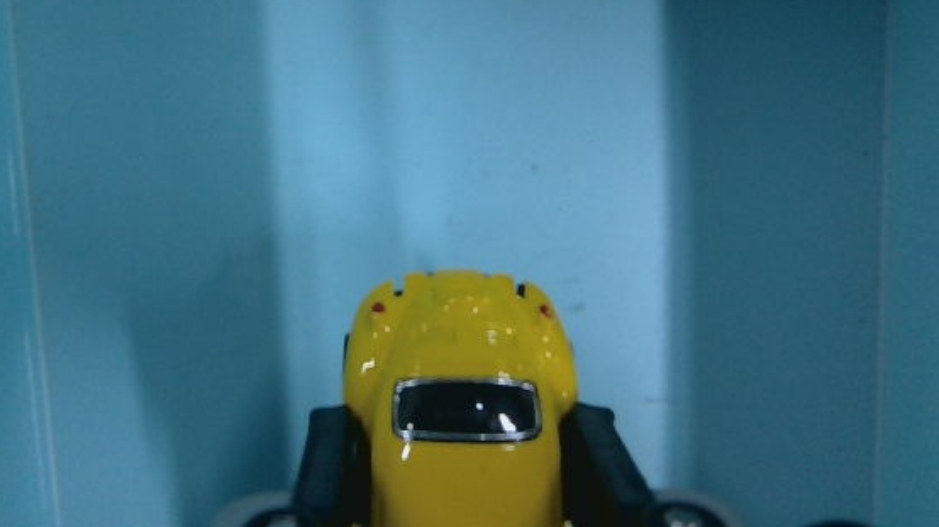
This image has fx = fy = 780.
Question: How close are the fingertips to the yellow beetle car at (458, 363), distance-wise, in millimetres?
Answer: 30

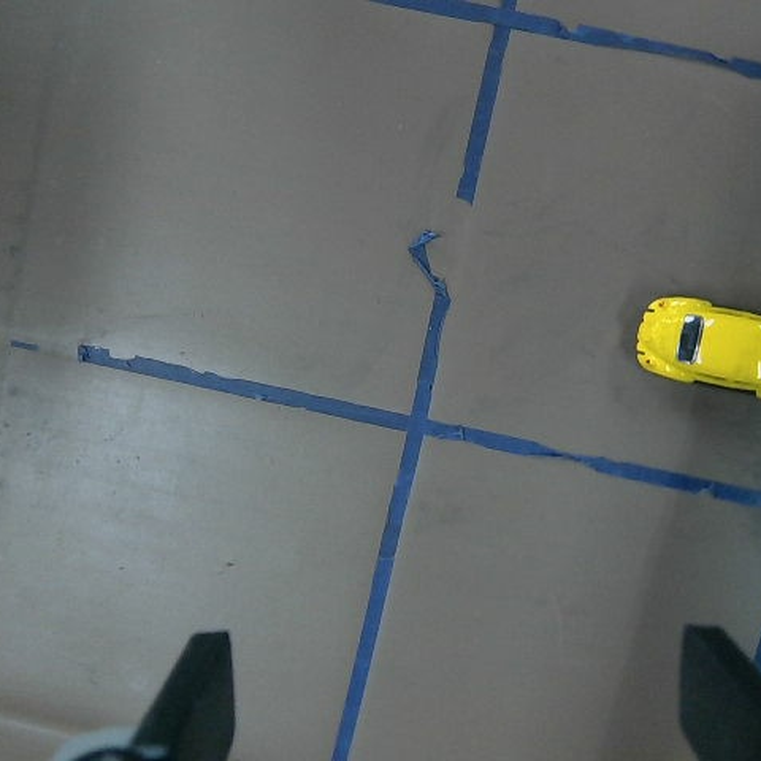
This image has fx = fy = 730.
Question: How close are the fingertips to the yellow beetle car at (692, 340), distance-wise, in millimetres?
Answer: 293

